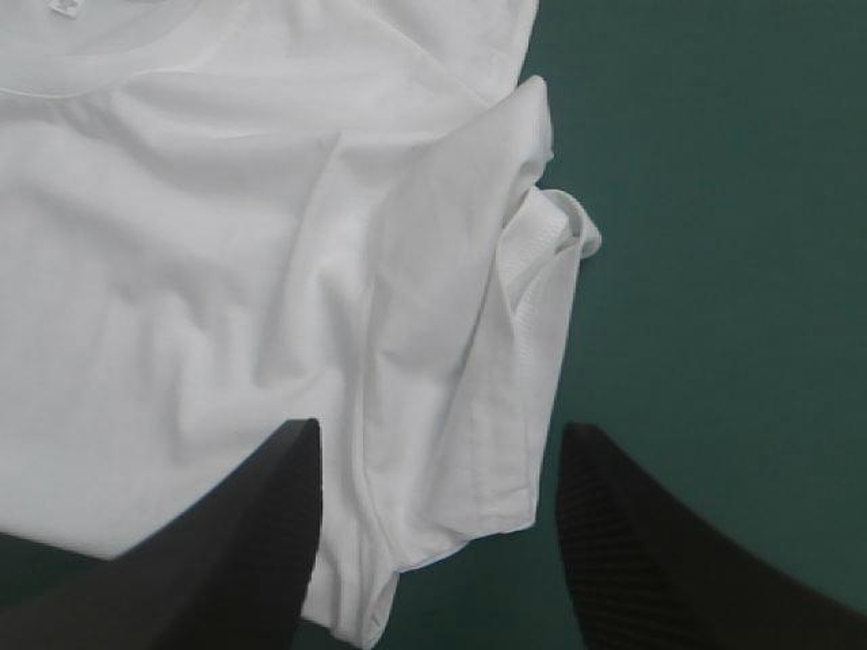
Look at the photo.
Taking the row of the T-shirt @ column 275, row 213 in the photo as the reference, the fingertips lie below it.
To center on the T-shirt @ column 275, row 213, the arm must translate left.
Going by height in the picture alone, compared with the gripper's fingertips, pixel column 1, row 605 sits lower.
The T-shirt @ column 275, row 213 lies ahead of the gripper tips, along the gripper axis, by 8.4 in.
